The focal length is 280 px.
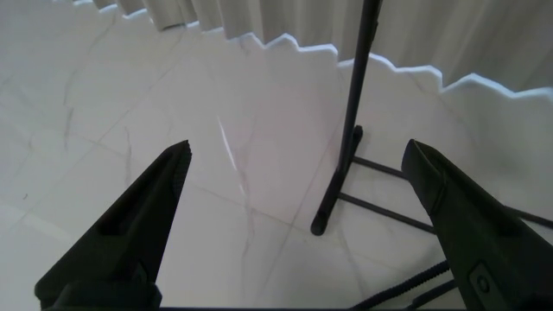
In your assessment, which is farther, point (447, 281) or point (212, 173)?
point (212, 173)

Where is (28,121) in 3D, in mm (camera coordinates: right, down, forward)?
(-995, -141, 1123)

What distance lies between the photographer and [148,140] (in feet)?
3.37

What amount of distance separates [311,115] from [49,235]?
3.056 ft

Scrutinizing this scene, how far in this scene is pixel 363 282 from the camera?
71.8 cm

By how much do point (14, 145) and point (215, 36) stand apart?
36.46 inches

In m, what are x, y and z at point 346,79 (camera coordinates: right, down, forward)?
(0.278, -0.300, 1.104)

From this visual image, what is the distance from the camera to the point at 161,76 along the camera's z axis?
1216 mm

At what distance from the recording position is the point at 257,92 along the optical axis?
1.11 m

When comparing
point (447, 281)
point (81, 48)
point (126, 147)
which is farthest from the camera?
point (81, 48)

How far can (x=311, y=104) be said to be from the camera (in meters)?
1.06

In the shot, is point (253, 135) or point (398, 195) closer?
point (398, 195)

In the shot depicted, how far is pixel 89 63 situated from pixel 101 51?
92 millimetres

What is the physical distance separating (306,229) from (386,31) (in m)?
0.80

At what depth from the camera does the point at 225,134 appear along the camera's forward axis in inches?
39.93

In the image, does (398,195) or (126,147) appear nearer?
(398,195)

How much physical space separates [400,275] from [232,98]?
2.703 ft

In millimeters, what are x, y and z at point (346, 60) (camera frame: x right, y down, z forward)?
(294, -399, 1165)

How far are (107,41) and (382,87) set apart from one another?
1.32m

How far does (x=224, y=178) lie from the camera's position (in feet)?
3.01

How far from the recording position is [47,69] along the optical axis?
1296mm

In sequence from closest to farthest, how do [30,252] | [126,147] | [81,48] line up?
[30,252] → [126,147] → [81,48]

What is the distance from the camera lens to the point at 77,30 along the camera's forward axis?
1459 millimetres
